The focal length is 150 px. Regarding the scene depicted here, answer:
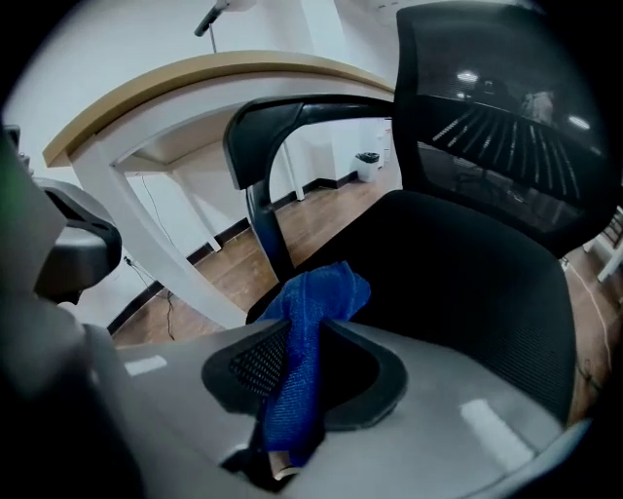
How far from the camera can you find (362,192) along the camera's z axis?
4.516ft

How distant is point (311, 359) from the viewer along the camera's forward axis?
0.087 meters

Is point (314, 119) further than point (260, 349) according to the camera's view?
Yes

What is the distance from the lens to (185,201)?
85.1cm

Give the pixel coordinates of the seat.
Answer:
[467, 273]

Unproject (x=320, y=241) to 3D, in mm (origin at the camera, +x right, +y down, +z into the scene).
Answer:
(78, -37, 966)

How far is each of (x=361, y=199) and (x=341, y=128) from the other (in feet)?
2.395

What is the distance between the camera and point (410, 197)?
311 millimetres

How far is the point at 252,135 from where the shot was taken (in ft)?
0.367

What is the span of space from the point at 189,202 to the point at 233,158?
44.92 inches

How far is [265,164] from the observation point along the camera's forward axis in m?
0.134

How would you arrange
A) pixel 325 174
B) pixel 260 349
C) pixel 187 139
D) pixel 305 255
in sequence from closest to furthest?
pixel 260 349, pixel 187 139, pixel 305 255, pixel 325 174

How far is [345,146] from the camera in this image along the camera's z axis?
51.81 inches

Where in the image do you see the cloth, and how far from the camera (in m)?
(312,302), 0.107 m

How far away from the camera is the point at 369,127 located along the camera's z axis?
1.390 m

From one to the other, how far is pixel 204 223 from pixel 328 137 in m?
1.305

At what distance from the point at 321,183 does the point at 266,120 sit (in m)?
1.612

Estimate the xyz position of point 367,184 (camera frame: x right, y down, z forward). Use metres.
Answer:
(0.649, -0.689, 1.499)

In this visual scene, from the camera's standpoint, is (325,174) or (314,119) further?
(325,174)
